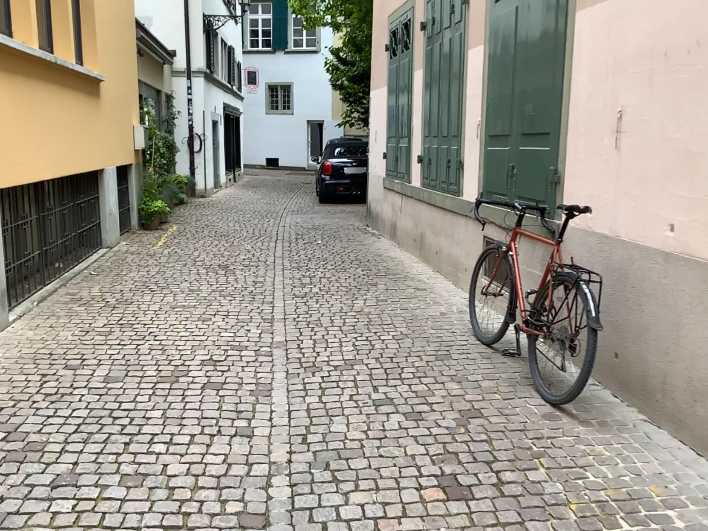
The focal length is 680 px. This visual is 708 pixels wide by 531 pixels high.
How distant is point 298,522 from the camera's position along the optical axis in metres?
2.63

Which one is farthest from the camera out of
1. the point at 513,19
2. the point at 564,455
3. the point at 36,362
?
the point at 513,19

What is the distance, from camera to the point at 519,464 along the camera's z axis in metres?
3.08

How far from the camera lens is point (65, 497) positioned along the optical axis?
2714 millimetres

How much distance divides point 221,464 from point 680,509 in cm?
191

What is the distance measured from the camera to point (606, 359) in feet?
12.9

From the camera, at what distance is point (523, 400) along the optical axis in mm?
3822

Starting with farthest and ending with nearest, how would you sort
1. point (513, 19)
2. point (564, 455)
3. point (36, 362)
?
point (513, 19) > point (36, 362) > point (564, 455)

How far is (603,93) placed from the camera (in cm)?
392

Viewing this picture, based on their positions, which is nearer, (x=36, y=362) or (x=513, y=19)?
(x=36, y=362)

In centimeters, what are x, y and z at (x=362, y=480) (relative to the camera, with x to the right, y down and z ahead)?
(4, 93, 295)

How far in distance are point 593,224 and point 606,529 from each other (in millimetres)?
1978

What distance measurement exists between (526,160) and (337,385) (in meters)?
2.17

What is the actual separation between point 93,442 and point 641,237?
2.92 m

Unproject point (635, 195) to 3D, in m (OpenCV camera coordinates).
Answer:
(1.47, -0.36, 3.61)

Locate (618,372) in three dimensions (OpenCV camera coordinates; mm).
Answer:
(1463, 588, 3803)

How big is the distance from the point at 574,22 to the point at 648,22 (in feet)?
2.61

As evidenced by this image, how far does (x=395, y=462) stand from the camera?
123 inches

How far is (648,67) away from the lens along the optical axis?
3.48m

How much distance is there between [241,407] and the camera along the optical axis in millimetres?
3711

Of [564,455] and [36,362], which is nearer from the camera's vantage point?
[564,455]

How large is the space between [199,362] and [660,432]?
271 centimetres
